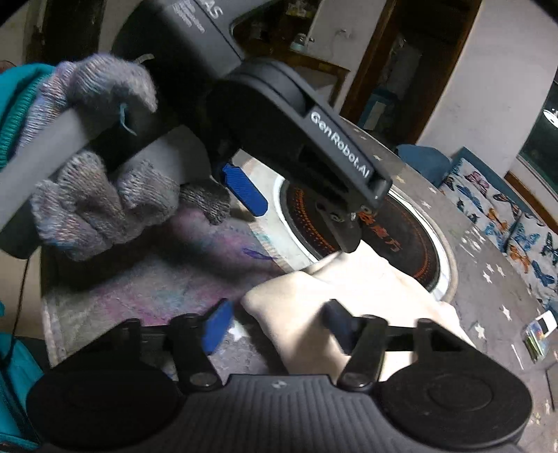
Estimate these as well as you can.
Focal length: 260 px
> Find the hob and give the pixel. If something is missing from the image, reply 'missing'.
384,237
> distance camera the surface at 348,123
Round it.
0.65 m
